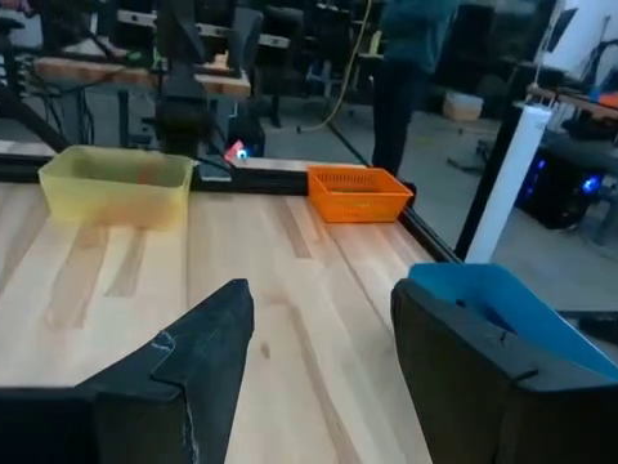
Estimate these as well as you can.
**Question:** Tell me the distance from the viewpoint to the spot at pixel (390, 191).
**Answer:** I'd say 0.73 metres.

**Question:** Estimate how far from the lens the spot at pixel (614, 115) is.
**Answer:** 2.97 metres, roughly.

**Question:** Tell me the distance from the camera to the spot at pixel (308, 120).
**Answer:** 4.36 metres or so.

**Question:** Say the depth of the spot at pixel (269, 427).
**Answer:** 0.33 metres from the camera.

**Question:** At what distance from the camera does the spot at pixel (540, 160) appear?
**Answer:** About 3.08 metres.

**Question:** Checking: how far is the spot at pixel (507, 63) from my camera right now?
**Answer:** The depth is 4.73 metres.

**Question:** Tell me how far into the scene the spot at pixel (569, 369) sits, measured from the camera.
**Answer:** It's roughly 0.07 metres from the lens.

